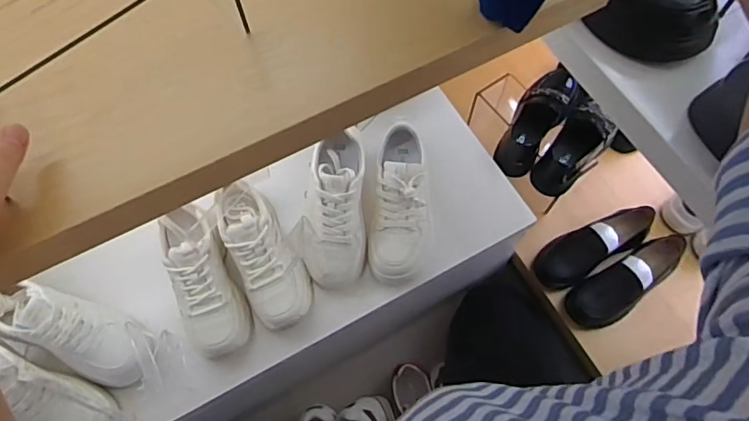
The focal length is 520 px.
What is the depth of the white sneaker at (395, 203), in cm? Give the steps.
Opposite edges: (400, 123), (398, 281)
Real size across the line of sight ≈ 23.3 cm
Size in the image = √((400 − 398)² + (281 − 123)²) = 158 px
Depth = focal length × real size / size in the image = 520 × 23.3 / 158 = 76.7 cm
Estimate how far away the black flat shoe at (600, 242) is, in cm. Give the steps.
Opposite edges: (537, 278), (653, 207)
Real size across the line of sight ≈ 24.3 cm
Size in the image = √((653 − 537)² + (278 − 207)²) = 136 px
Depth = focal length × real size / size in the image = 520 × 24.3 / 136 = 92.9 cm
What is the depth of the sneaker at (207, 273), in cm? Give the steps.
Opposite edges: (170, 212), (231, 352)
Real size across the line of sight ≈ 21.2 cm
Size in the image = √((231 − 170)² + (352 − 212)²) = 153 px
Depth = focal length × real size / size in the image = 520 × 21.2 / 153 = 72.1 cm
